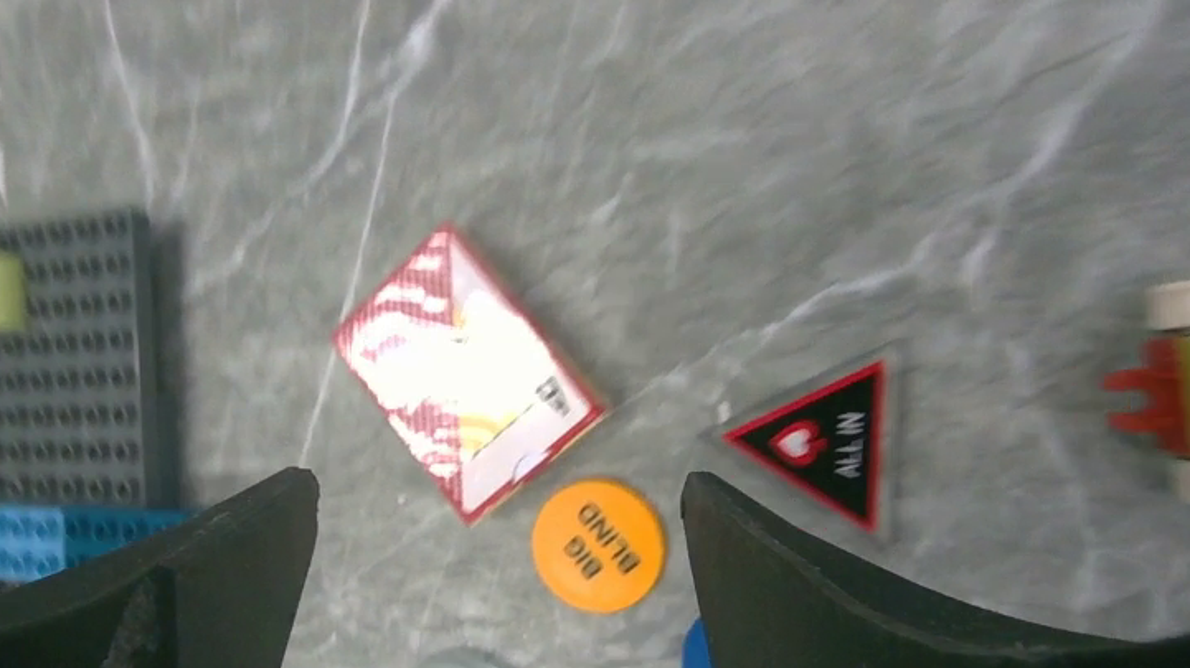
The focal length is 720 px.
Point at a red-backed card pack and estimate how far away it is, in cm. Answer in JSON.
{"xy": [487, 403], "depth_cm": 25.4}
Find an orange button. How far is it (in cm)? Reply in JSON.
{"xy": [599, 536], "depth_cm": 26.0}
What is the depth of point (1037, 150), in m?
0.22
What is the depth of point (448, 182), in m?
0.28
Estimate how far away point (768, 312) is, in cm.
24.5
